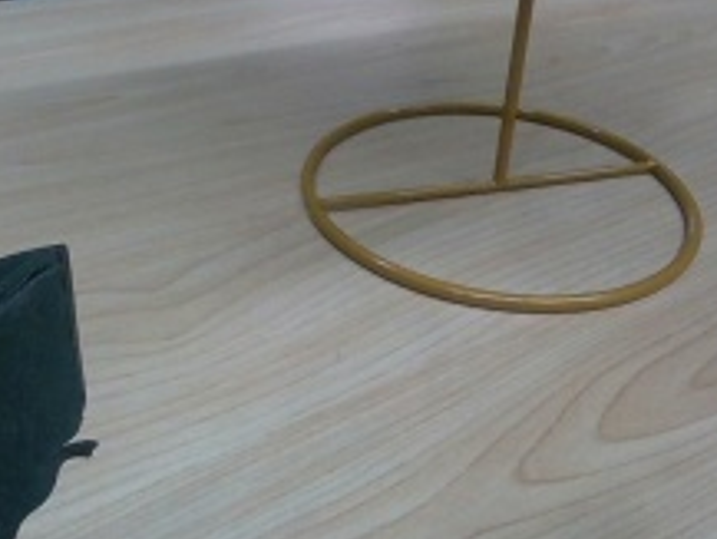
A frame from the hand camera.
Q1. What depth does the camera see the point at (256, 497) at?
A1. 17 centimeters

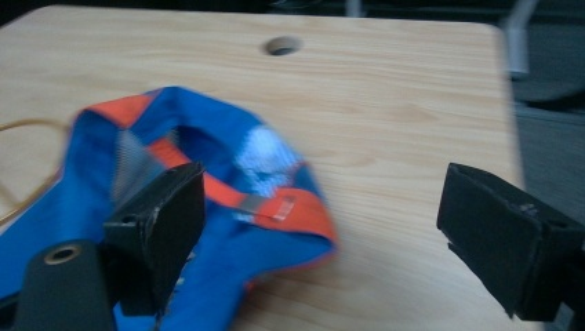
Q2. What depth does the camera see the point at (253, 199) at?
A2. 21 centimeters

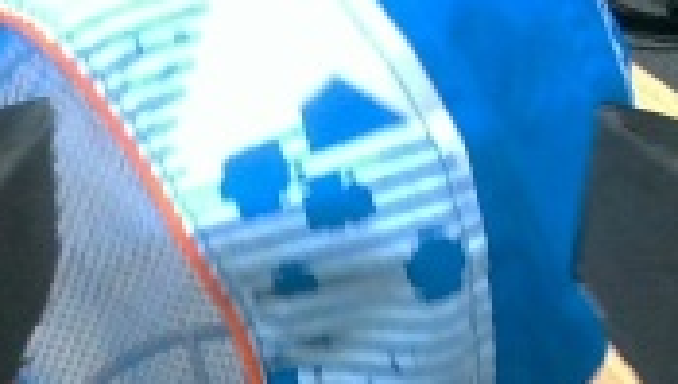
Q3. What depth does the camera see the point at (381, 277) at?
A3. 13 centimeters

